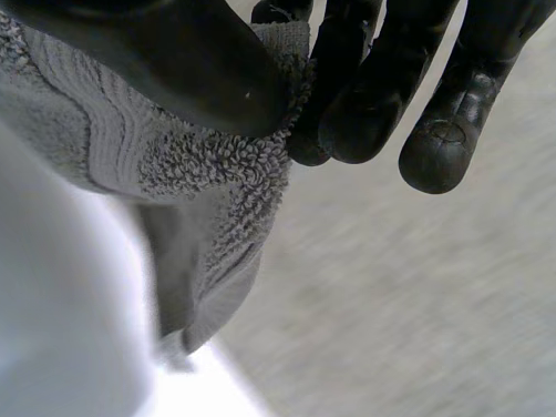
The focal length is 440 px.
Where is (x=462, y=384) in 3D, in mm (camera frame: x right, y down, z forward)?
(249, 237, 583)

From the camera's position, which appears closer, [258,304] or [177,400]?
[177,400]

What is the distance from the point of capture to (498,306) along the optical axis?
22.46 inches

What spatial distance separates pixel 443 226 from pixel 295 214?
0.20 meters

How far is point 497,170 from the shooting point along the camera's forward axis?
56.2 cm

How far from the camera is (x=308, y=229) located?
0.61m

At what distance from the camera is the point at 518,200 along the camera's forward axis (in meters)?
0.56

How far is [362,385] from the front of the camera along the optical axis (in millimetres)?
609

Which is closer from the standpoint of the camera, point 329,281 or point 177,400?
point 177,400

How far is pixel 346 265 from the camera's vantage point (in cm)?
60.5

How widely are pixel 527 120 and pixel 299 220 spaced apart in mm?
330

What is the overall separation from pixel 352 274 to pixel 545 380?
288mm

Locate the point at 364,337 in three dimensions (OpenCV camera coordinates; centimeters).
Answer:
(12.1, 17.9, 60.6)

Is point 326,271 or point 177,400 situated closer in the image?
point 177,400

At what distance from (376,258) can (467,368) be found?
191 mm

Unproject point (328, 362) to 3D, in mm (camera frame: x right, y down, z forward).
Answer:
(72, 216, 617)

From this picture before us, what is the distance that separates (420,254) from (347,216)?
111 mm

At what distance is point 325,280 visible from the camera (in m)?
0.61

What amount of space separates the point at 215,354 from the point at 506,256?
41.1 centimetres

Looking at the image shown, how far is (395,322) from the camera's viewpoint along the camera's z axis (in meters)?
0.60

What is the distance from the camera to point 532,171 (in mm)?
554
